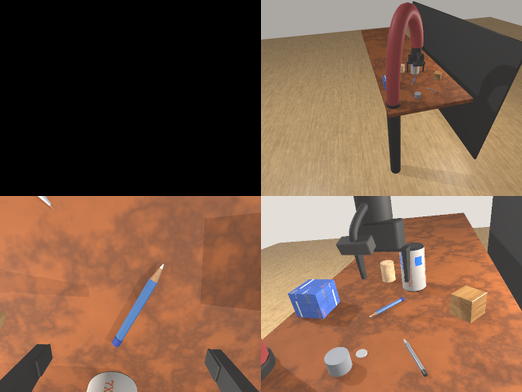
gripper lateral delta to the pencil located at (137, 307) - 0.8 cm to the right
